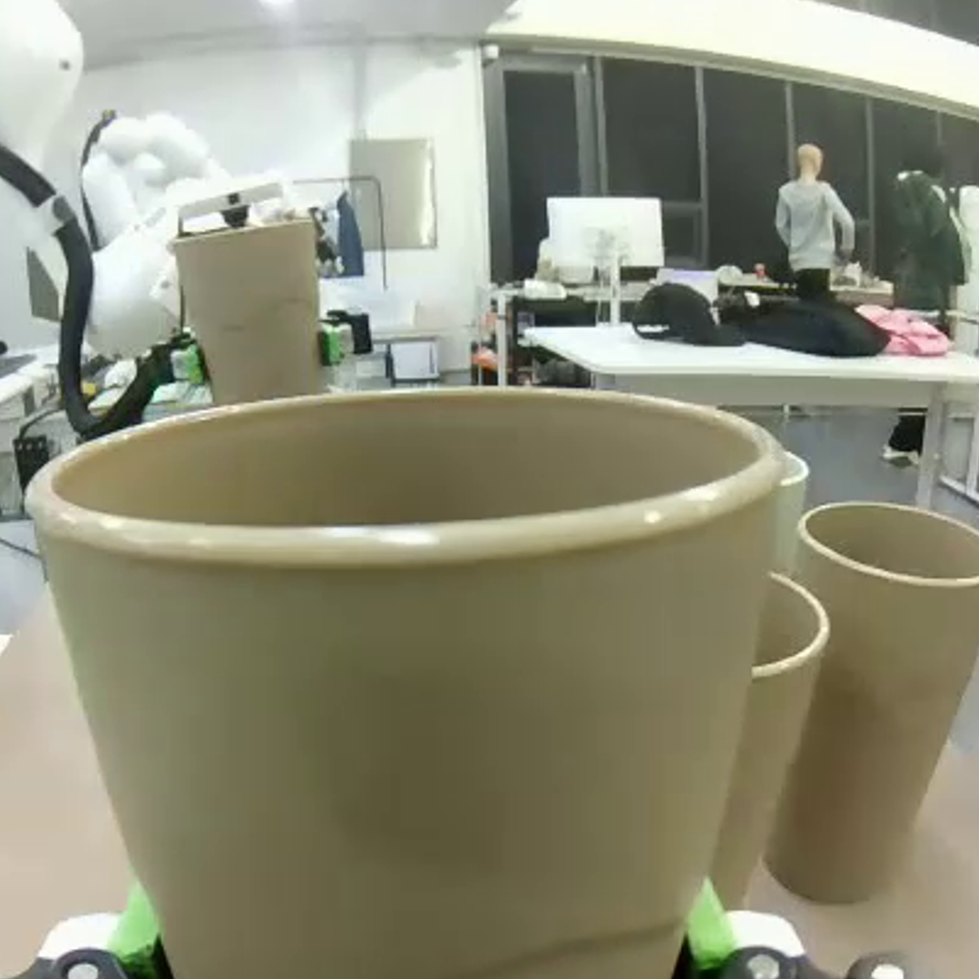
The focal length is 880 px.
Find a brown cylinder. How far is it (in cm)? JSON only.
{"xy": [250, 279], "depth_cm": 48.2}
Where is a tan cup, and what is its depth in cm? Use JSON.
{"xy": [894, 643], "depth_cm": 27.3}
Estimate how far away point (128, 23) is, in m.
4.75
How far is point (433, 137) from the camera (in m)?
5.75
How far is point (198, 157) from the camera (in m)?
2.07
